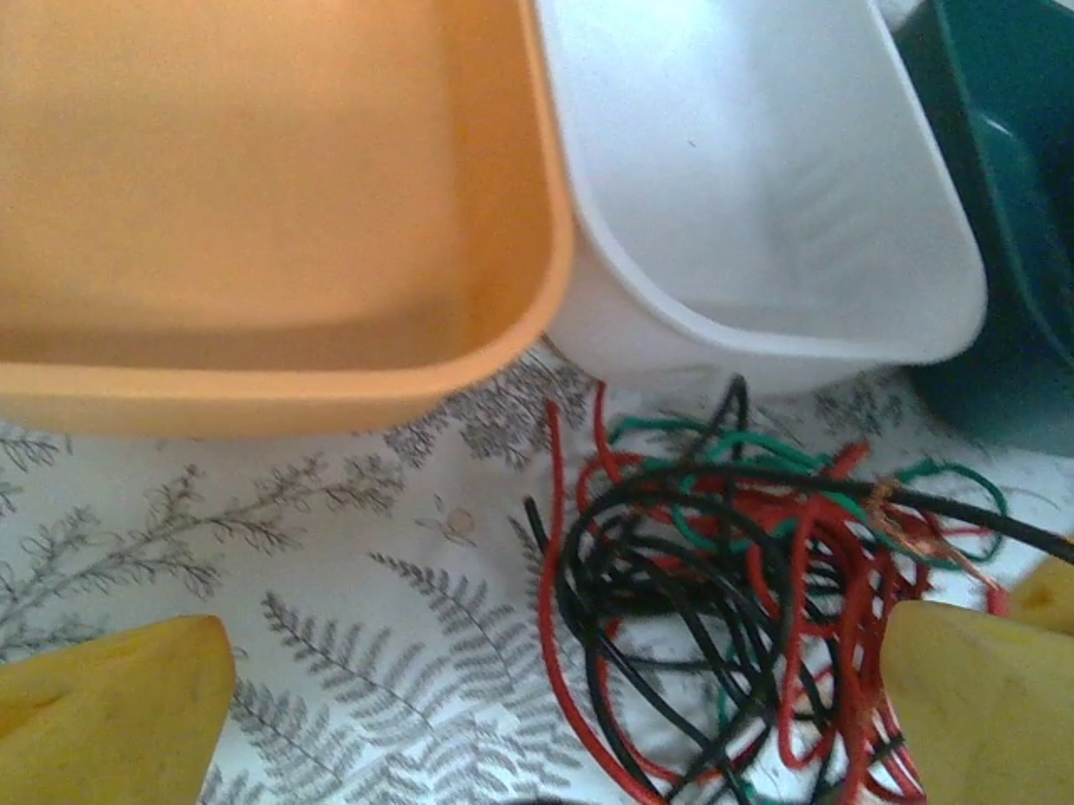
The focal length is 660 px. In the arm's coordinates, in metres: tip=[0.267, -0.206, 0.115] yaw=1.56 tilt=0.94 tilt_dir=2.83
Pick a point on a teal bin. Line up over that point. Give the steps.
Teal bin: pixel (990, 62)
Where the gripper would land: (418, 671)
Error right in the picture ~ 0.290 m
Error up in the picture ~ 0.317 m
Picture right, in the arm's axes = (cos(yaw), sin(yaw)) = (cos(1.56), sin(1.56)) = (0.011, 1.000)
Picture up, in the arm's axes = (-sin(yaw), cos(yaw)) = (-1.000, 0.011)
Move = error right * picture right + error up * picture up = 0.290 * (0.011, 1.000) + 0.317 * (-1.000, 0.011) = (-0.314, 0.293) m
Target = tip + move = (0.267, -0.206) + (-0.314, 0.293) = (-0.047, 0.087) m
Distance to move = sqrt((-0.314)**2 + 0.293**2) = 0.429 m
Lined up to begin with (within 0.02 m)? 0.429 >= 0.02, so no
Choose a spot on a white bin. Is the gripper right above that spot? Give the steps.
White bin: pixel (777, 235)
Where the gripper would land: (418, 671)
Error right in the picture ~ 0.147 m
Error up in the picture ~ 0.182 m
Picture right, in the arm's axes = (cos(yaw), sin(yaw)) = (cos(1.56), sin(1.56)) = (0.011, 1.000)
Picture up, in the arm's axes = (-sin(yaw), cos(yaw)) = (-1.000, 0.011)
Move = error right * picture right + error up * picture up = 0.147 * (0.011, 1.000) + 0.182 * (-1.000, 0.011) = (-0.180, 0.149) m
Target = tip + move = (0.267, -0.206) + (-0.180, 0.149) = (0.087, -0.057) m
Distance to move = sqrt((-0.180)**2 + 0.149**2) = 0.234 m
Lined up (within 0.02 m)? 0.234 >= 0.02, so no
